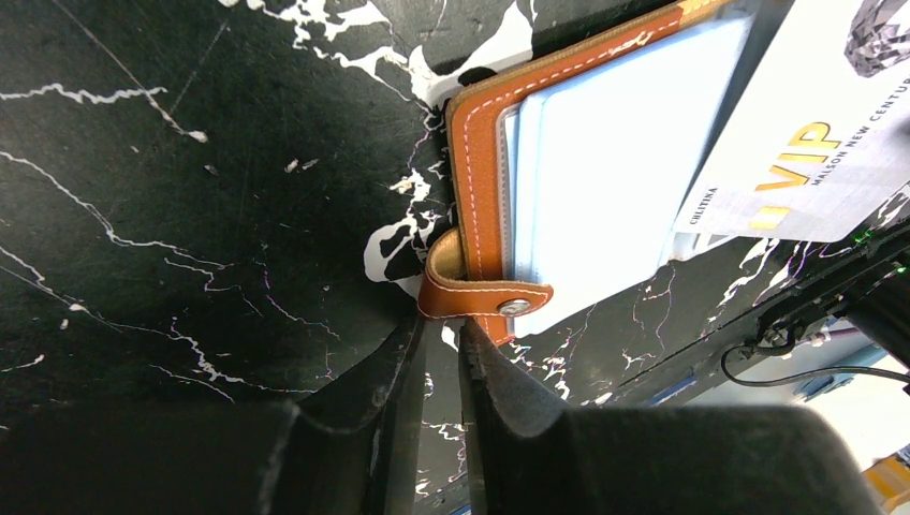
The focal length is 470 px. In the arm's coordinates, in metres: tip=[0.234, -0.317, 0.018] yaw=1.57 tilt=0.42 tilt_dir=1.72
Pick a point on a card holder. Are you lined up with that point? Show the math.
Card holder: at (466, 290)
Going straight down, the gripper lands at: (436, 312)
Gap right in the picture ~ 0.002 m
Gap up in the picture ~ 0.027 m
Picture right, in the arm's axes = (cos(yaw), sin(yaw)) = (cos(1.57), sin(1.57)) = (0.001, 1.000)
Picture up, in the arm's axes = (-sin(yaw), cos(yaw)) = (-1.000, 0.001)
Move = gap right * picture right + gap up * picture up = 0.002 * (0.001, 1.000) + 0.027 * (-1.000, 0.001) = (-0.027, 0.002) m
Target = tip + move = (0.234, -0.317) + (-0.027, 0.002) = (0.207, -0.315) m
Distance to move = sqrt((-0.027)**2 + 0.002**2) = 0.027 m
Lined up (within 0.02 m)? 0.027 >= 0.02, so no
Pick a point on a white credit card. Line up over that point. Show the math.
White credit card: at (807, 161)
Going straight down, the gripper lands at: (436, 312)
Gap right in the picture ~ 0.101 m
Gap up in the picture ~ 0.047 m
Picture right, in the arm's axes = (cos(yaw), sin(yaw)) = (cos(1.57), sin(1.57)) = (0.001, 1.000)
Picture up, in the arm's axes = (-sin(yaw), cos(yaw)) = (-1.000, 0.001)
Move = gap right * picture right + gap up * picture up = 0.101 * (0.001, 1.000) + 0.047 * (-1.000, 0.001) = (-0.047, 0.101) m
Target = tip + move = (0.234, -0.317) + (-0.047, 0.101) = (0.187, -0.216) m
Distance to move = sqrt((-0.047)**2 + 0.101**2) = 0.111 m
Lined up to begin with (within 0.02 m)? 0.111 >= 0.02, so no
